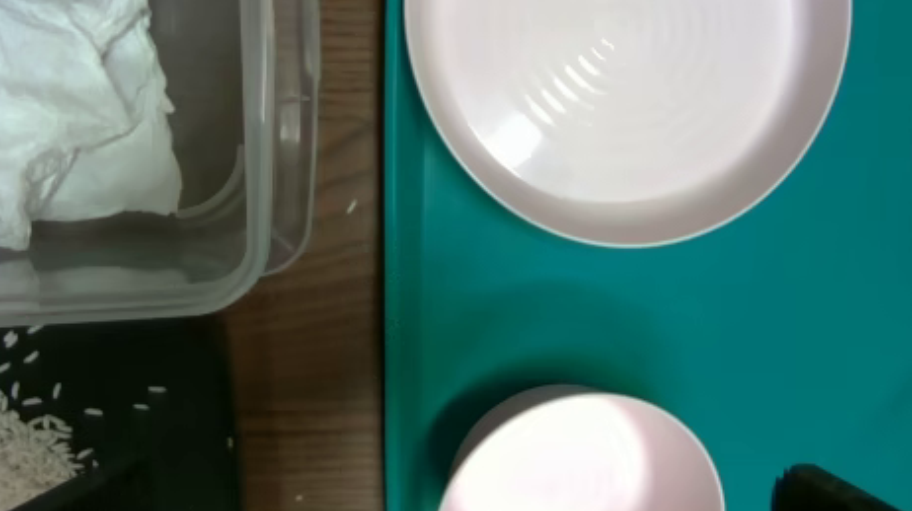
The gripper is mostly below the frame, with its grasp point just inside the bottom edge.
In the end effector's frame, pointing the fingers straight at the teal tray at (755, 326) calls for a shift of 13.7 cm to the right and 8.9 cm down.
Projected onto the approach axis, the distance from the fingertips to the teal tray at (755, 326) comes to 19.0 cm.
